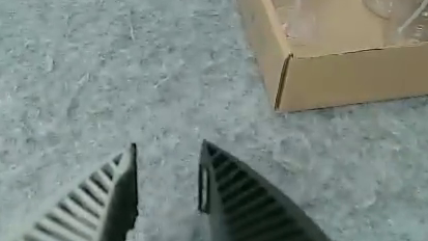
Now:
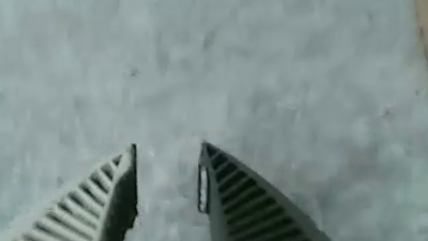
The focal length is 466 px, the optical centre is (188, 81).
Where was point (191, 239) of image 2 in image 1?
out of view
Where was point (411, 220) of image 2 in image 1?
hidden
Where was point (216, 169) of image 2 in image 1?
on the gripper
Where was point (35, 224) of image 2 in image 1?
on the gripper
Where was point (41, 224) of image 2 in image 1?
on the gripper
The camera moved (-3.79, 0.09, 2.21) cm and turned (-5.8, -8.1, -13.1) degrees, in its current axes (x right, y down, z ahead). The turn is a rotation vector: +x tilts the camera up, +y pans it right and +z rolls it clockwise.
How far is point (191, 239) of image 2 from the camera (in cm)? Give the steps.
Same point in image 1: out of view, so can't triangulate
Depth ≈ 19.4 cm
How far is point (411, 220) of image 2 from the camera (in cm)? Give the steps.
Same point in image 1: hidden, so can't triangulate
Depth ≈ 19.6 cm
